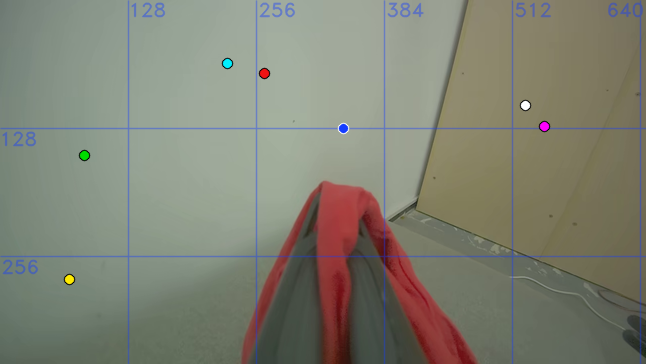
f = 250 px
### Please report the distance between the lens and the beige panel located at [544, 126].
0.837 m.

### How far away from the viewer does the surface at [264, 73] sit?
0.489 m.

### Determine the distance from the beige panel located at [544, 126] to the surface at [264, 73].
0.966 m.

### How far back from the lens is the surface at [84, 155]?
0.323 m.

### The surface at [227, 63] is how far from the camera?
0.432 m.

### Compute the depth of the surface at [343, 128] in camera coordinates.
0.720 m.

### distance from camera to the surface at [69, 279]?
0.347 m.

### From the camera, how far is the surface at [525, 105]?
0.856 m.

